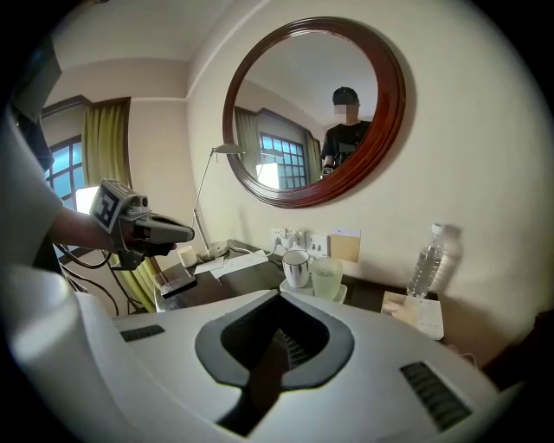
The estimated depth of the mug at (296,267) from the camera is 32.7cm.
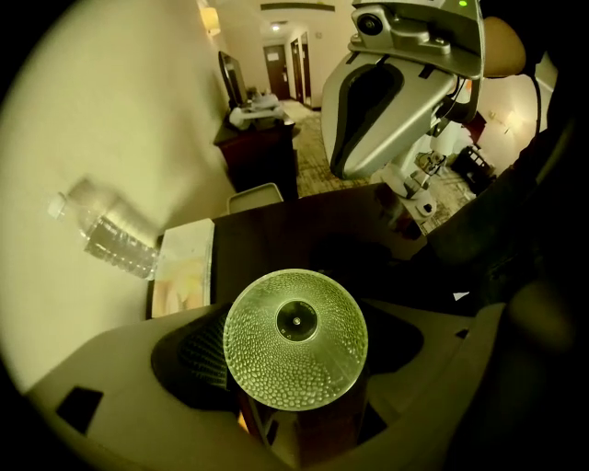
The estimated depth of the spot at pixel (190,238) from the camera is 22.3cm.
